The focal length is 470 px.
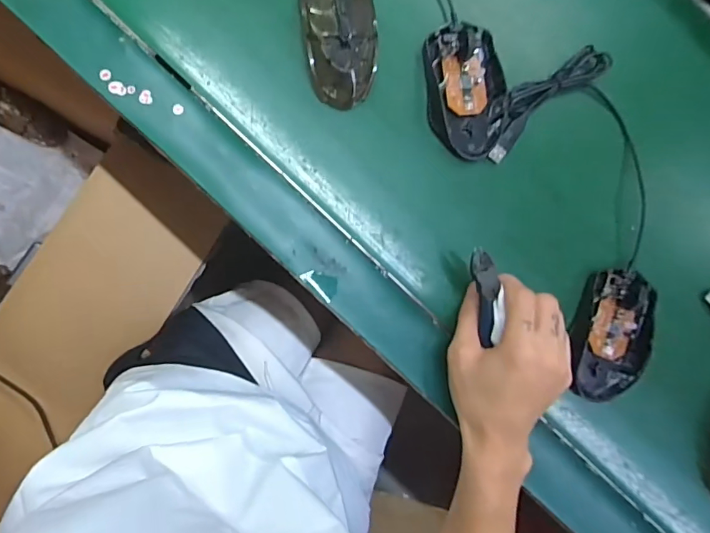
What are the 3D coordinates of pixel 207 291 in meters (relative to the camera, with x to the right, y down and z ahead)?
(-0.206, 0.034, 0.638)

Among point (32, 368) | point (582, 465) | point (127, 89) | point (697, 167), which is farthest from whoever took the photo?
point (32, 368)

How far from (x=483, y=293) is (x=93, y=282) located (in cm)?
48.3

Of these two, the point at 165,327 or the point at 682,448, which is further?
the point at 165,327

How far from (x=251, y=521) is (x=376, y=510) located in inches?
19.52

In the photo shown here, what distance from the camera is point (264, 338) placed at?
1.851ft

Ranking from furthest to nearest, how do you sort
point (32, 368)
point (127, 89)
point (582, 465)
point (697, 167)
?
point (32, 368) → point (697, 167) → point (582, 465) → point (127, 89)

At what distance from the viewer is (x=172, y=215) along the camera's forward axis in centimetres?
60.8

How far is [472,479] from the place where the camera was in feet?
1.209

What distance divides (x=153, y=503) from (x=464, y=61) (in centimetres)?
42.2

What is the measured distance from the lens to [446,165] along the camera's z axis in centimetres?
40.6

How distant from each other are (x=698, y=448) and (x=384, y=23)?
468 mm

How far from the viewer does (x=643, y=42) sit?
50.3cm

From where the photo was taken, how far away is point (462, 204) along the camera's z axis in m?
0.406

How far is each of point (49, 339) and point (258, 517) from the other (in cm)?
35.3

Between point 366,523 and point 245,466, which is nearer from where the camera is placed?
point 245,466

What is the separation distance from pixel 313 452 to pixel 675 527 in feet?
1.078

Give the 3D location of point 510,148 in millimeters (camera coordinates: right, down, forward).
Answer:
(132, -102, 409)

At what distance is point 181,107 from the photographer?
1.186ft

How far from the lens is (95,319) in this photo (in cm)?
57.9

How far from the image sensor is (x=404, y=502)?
0.833 metres

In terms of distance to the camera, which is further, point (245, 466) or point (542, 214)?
point (245, 466)

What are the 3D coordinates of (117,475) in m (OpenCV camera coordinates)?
(-0.187, 0.164, 0.362)
